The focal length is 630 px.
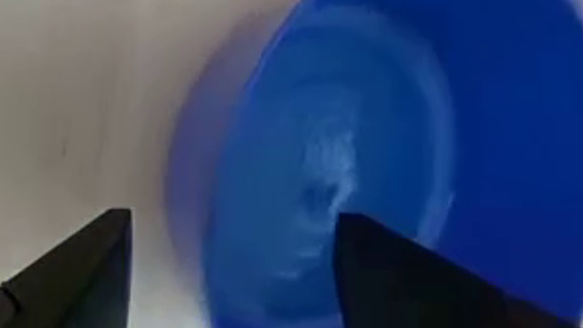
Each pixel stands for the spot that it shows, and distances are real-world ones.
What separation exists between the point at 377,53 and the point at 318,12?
22 millimetres

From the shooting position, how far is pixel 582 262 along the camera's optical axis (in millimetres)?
181

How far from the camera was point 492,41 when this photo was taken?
17.6 cm

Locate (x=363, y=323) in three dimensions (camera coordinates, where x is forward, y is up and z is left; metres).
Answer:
(0.097, -0.023, -0.010)

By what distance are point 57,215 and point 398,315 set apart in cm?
8.3

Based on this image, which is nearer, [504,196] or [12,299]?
[12,299]

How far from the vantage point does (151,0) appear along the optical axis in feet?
0.459

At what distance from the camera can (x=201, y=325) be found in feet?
0.540

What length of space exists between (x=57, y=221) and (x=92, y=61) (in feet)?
0.121

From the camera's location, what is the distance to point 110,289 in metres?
0.083

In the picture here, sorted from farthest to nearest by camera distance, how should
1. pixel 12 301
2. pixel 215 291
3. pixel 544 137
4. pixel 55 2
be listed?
pixel 544 137 > pixel 215 291 > pixel 55 2 > pixel 12 301

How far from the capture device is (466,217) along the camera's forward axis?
0.637ft

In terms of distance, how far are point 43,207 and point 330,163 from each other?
0.076 meters

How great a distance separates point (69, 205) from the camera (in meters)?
0.138

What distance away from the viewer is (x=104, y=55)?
0.136 m

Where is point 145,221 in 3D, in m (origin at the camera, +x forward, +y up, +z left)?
(0.149, -0.014, 0.035)

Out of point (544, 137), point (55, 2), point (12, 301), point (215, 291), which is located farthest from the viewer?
point (544, 137)

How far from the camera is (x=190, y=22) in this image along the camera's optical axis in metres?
0.147

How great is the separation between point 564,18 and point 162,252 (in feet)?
0.376

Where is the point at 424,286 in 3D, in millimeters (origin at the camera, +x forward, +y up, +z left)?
(82, -15, -15)

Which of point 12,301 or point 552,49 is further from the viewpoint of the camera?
point 552,49

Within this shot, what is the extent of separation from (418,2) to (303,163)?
0.165ft

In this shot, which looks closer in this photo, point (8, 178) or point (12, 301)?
point (12, 301)
